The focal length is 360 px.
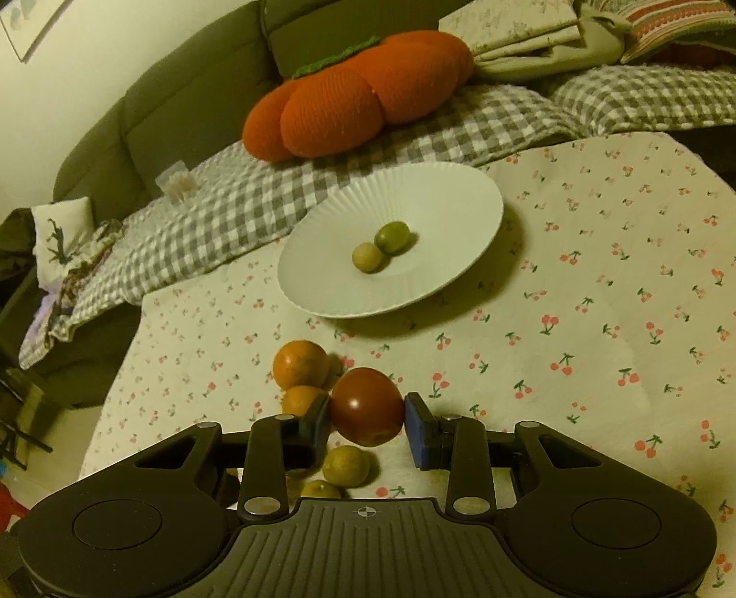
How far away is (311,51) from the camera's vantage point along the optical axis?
739mm

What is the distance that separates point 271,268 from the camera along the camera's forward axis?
41.4 centimetres

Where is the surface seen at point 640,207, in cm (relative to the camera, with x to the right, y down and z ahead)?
(24.2, -8.6, 24.2)

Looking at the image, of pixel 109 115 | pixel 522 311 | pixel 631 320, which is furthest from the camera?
pixel 109 115

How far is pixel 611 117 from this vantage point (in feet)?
1.01

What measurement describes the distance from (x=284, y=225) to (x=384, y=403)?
35.0 cm

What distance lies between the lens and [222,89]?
0.79 m

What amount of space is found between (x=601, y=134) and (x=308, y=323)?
395 mm

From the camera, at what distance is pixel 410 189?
0.35m

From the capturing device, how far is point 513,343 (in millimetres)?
216

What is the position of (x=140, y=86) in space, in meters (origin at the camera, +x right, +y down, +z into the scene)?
(-0.750, -0.719, 0.848)

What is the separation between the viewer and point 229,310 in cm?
39.4

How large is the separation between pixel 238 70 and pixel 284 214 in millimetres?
653

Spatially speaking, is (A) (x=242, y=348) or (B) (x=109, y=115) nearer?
(A) (x=242, y=348)

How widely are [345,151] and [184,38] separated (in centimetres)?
96.8

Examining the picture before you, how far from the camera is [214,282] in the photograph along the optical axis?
45.7 centimetres

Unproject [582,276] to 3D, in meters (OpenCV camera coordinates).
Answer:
(0.157, -0.018, 0.228)

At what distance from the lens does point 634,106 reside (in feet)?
0.98

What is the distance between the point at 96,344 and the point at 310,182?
65.7 cm

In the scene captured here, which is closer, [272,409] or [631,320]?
[631,320]

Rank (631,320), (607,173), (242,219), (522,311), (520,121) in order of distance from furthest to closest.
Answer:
(242,219), (520,121), (607,173), (522,311), (631,320)

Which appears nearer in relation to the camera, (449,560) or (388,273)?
(449,560)

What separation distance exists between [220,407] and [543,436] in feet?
0.93
